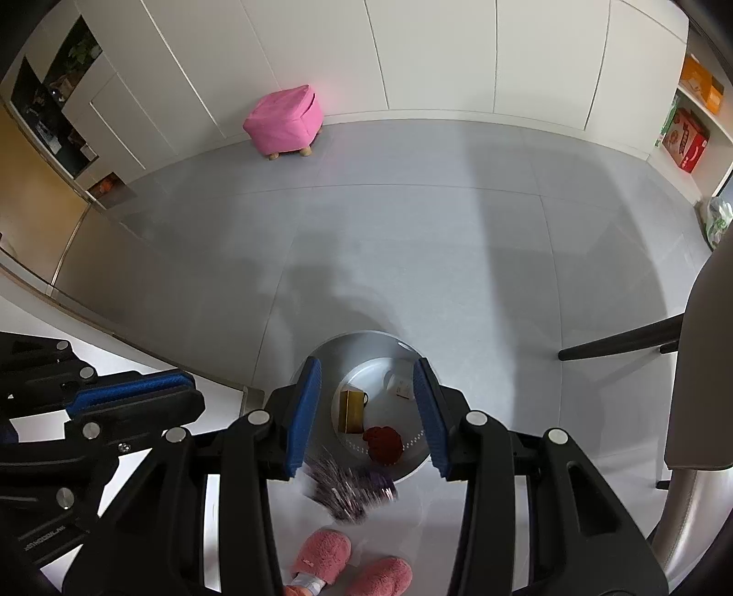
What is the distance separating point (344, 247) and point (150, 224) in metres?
1.156

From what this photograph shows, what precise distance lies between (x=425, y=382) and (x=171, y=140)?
1867mm

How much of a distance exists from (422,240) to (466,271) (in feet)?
0.486

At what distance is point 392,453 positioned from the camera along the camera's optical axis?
484mm

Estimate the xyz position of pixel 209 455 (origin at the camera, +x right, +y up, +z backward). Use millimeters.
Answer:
(-45, -46, -62)

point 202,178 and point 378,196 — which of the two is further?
point 202,178

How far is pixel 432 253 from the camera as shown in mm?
708

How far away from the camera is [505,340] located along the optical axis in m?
0.581

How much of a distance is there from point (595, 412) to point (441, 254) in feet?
1.878

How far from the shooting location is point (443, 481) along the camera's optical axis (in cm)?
48.4

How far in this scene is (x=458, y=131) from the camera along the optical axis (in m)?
0.903

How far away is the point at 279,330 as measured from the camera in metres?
0.703

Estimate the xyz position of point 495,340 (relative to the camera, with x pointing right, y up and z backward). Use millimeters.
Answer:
(293, -103, -585)

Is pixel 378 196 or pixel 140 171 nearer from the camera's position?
pixel 378 196

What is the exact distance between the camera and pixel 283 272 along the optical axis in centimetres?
77.7

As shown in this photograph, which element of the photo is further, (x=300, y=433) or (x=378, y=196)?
(x=378, y=196)

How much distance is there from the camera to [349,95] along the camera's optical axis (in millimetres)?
927

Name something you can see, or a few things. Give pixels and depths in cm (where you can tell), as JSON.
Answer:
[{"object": "white bottle", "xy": [399, 383], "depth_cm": 56.2}, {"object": "round silver bin", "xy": [367, 344], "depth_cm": 46.6}, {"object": "yellow box", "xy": [352, 411], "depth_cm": 54.9}, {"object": "pink stool", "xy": [285, 120], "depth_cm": 83.3}, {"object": "purple shiny wrapper", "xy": [353, 488]}]
